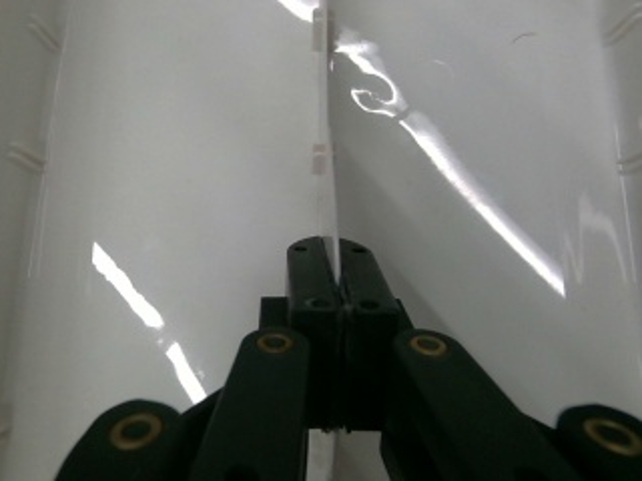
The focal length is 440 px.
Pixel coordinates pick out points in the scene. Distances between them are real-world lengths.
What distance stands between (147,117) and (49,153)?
0.138 ft

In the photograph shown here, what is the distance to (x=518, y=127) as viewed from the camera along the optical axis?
0.168 meters

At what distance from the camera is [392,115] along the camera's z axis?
0.551 ft

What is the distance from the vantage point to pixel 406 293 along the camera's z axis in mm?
156

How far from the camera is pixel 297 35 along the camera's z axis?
0.172 meters

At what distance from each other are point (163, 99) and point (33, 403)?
0.408 ft

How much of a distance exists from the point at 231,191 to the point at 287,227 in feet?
0.084

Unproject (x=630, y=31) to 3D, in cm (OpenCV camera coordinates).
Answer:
(11.0, -7.5, 16.5)

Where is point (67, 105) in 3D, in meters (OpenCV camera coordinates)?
(-0.103, -0.055, 0.167)

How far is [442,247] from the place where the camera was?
160mm

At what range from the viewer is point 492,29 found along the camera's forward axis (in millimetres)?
173

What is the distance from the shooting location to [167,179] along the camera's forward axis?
0.164 m

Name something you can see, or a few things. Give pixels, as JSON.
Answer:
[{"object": "thin divider wall", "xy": [322, 121]}]

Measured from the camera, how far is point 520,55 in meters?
0.172

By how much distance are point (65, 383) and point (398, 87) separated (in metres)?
0.166
